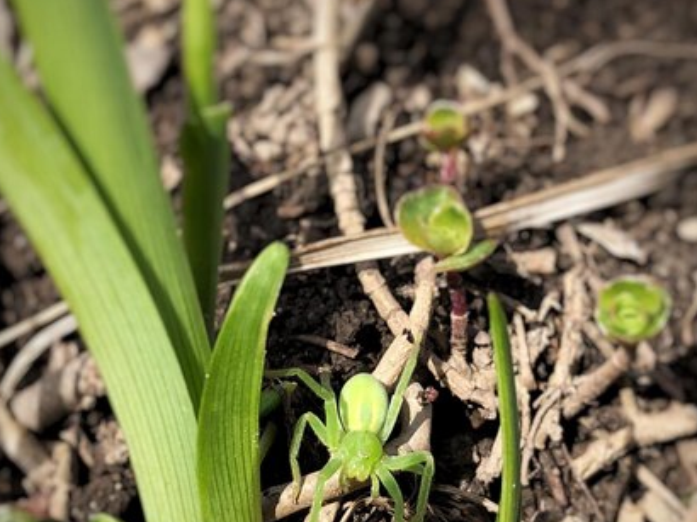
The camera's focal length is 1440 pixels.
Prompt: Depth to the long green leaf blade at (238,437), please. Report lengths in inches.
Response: Roughly 6.0 in from the viewpoint.

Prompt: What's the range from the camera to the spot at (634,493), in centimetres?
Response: It's roughly 17.9 cm from the lens.

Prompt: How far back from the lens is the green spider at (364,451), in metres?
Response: The camera is 0.149 m from the green spider at (364,451).

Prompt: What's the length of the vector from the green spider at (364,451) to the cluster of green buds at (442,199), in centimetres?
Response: It comes to 3.3 cm.

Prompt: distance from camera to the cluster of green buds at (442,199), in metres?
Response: That's 0.166 m.

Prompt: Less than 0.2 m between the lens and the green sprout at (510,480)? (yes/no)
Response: Yes

